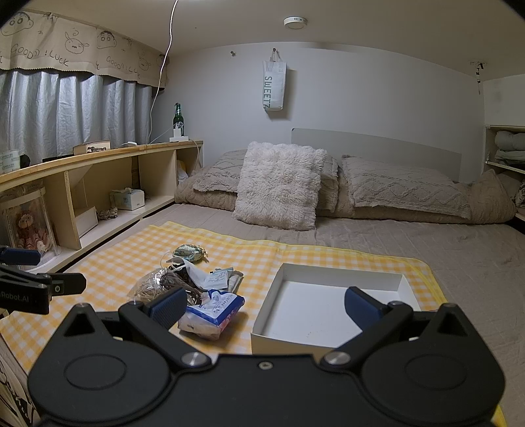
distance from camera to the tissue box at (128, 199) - 0.956 m
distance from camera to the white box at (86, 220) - 0.712 m
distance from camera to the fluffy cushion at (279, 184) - 0.974 m
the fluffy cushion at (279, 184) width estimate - 0.344 m
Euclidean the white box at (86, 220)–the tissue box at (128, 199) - 0.267 m
